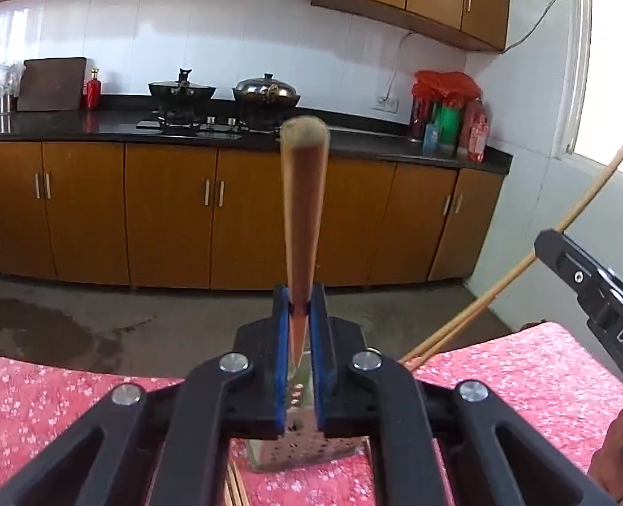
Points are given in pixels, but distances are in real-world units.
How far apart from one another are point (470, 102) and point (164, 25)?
1830 mm

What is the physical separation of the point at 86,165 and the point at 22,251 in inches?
23.39

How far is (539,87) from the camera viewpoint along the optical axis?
4.727 ft

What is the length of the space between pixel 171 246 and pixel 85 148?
22.38 inches

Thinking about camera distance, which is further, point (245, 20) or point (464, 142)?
point (464, 142)

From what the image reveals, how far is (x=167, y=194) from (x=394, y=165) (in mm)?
1011

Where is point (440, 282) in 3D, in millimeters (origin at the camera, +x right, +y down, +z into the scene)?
(820, 206, 2115)

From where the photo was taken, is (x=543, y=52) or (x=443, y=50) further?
(x=443, y=50)

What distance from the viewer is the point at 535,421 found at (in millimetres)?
436

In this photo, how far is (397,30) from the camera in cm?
176.8

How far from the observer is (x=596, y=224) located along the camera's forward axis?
1244 mm

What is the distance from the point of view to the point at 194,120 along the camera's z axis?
4.598ft

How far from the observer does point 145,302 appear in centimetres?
149.8

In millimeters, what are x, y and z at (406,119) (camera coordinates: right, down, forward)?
(620, -849, 2061)

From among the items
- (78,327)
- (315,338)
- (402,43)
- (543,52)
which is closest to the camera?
(315,338)

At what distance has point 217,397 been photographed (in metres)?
0.07

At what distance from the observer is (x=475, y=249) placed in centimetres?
197.0

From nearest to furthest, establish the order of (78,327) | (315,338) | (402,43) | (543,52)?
(315,338), (78,327), (543,52), (402,43)

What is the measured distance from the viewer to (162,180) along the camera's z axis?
1.28 metres

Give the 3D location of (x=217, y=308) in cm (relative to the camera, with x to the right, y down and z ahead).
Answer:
(-43.9, 27.0, 158.3)

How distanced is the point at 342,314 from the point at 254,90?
1149mm

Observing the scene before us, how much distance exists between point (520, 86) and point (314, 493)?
83.10 inches
